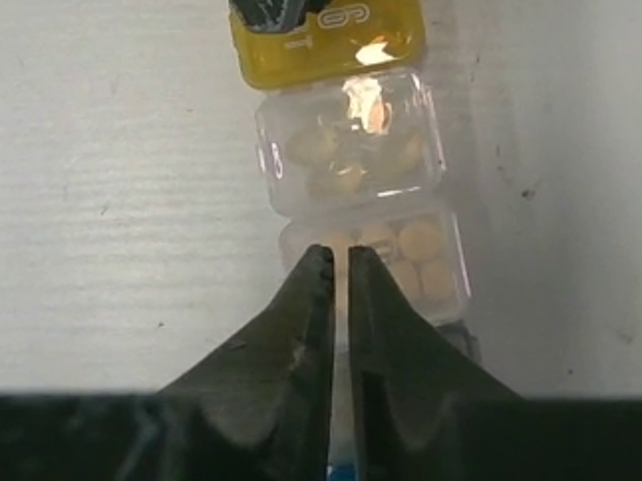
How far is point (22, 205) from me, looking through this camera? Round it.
About 0.20m.

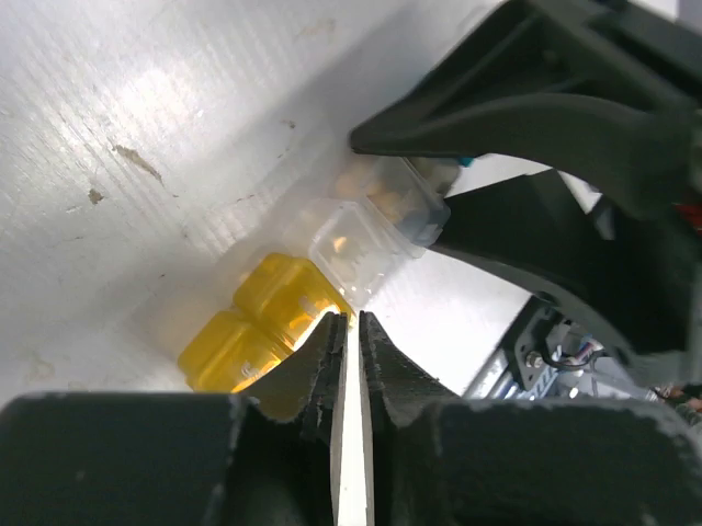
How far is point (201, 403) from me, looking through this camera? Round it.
About 0.03m.

